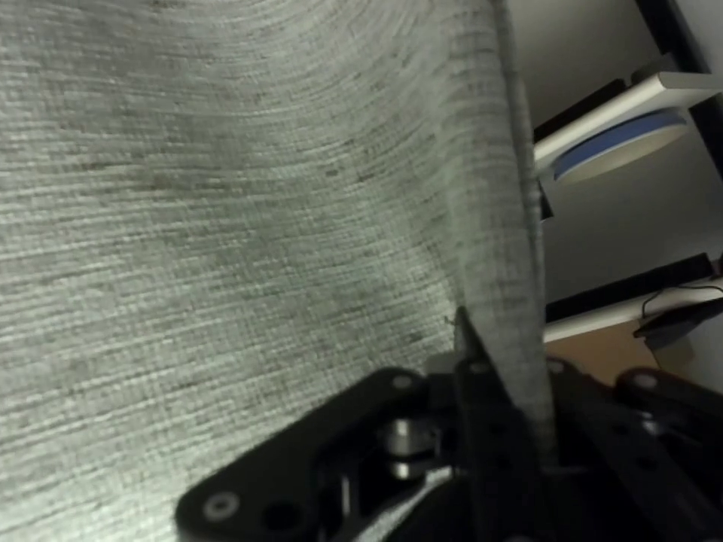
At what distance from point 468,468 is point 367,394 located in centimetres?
3.3

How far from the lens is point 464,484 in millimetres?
88

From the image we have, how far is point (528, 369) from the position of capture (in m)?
0.125

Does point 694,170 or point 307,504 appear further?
point 694,170

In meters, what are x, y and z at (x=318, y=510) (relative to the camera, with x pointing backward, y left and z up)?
(-0.092, 0.007, -0.040)

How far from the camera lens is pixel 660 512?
0.075 meters

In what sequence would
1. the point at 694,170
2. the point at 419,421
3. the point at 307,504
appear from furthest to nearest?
the point at 694,170
the point at 419,421
the point at 307,504

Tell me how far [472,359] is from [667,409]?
0.042m

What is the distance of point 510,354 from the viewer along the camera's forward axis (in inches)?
4.83

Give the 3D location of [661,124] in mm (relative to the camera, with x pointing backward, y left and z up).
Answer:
(-945, -522, 255)

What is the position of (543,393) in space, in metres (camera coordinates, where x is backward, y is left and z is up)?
(-0.114, -0.038, -0.026)

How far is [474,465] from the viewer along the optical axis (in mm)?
88

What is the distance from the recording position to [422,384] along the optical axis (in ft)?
0.398

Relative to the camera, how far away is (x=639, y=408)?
11.2 centimetres

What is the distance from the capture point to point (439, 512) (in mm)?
87

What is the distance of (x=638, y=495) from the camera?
79 millimetres

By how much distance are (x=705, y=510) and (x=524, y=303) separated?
0.189 ft

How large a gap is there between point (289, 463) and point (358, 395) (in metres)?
0.024

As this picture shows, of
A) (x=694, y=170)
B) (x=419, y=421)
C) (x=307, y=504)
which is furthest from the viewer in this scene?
(x=694, y=170)

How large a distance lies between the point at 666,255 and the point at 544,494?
1.158m
